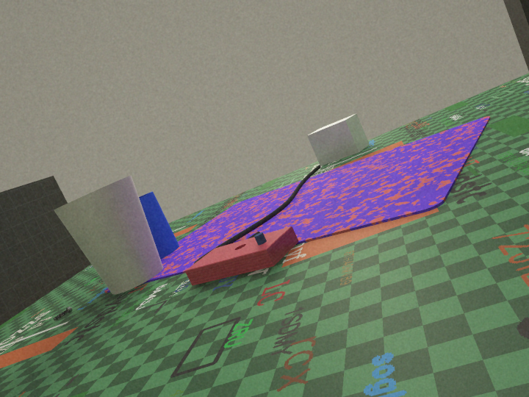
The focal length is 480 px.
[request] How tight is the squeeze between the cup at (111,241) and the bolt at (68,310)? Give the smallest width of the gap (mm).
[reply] 50 millimeters
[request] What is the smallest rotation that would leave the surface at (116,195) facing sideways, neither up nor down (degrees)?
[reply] 7°
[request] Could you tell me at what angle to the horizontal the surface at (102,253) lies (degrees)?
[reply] 83°
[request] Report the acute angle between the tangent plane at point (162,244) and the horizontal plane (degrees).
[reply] 90°
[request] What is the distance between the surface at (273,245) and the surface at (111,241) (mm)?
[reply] 206 millimeters
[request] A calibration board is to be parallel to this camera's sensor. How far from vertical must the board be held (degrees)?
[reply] 8°
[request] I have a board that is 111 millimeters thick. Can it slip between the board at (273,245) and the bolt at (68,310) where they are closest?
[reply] yes
